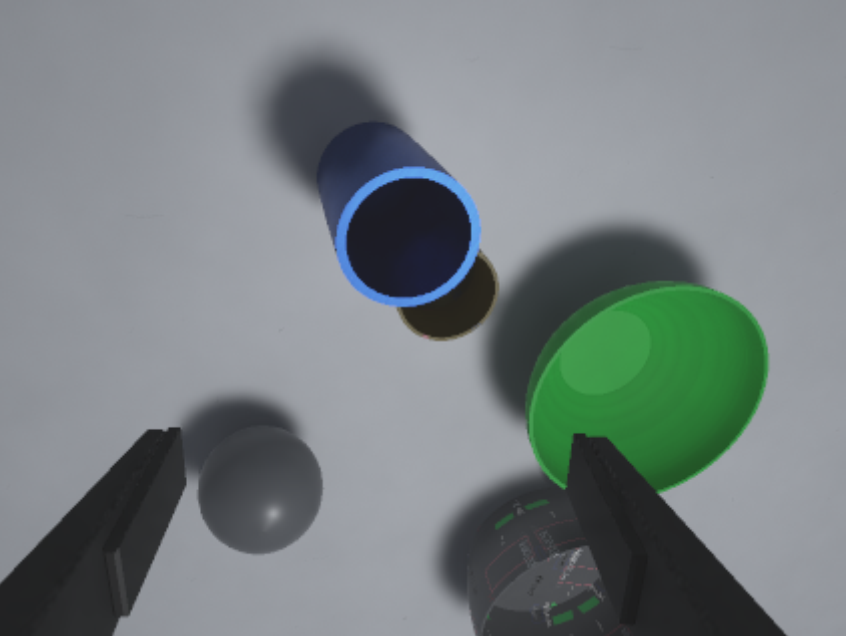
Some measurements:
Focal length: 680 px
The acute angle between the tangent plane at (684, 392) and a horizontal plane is 48 deg.
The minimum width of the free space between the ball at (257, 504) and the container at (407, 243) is 9.5 cm.
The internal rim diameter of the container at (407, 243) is 4.2 cm.
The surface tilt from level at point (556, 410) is 44 deg.
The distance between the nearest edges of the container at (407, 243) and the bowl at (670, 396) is 7.3 cm.
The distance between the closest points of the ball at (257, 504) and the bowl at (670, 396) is 9.6 cm.
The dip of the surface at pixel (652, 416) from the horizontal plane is 46 deg.
